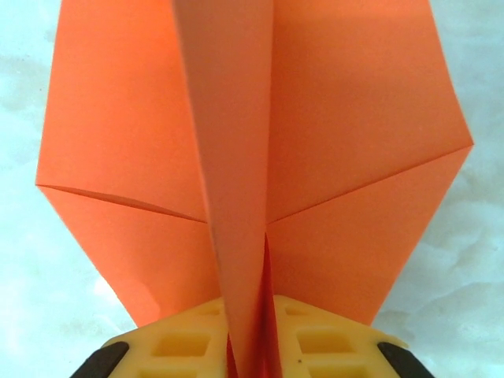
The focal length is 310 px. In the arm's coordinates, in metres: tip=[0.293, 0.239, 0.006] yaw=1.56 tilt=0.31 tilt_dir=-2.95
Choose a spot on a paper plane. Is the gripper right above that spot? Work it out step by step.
Paper plane: pixel (354, 119)
Going straight down, the gripper lands at: (254, 309)
Error right in the picture ≈ 0.026 m
Error up in the picture ≈ 0.055 m
Picture right, in the arm's axes = (cos(yaw), sin(yaw)) = (cos(1.56), sin(1.56)) = (0.011, 1.000)
Picture up, in the arm's axes = (-sin(yaw), cos(yaw)) = (-1.000, 0.011)
Move = error right × picture right + error up × picture up = 0.026 × (0.011, 1.000) + 0.055 × (-1.000, 0.011) = (-0.055, 0.027) m
New position = tip + move = (0.293, 0.239) + (-0.055, 0.027) = (0.238, 0.266) m
Distance to move = √((-0.055)² + 0.027²) = 0.061 m
Lined up (within 0.02 m)? 0.061 ≥ 0.02, so no
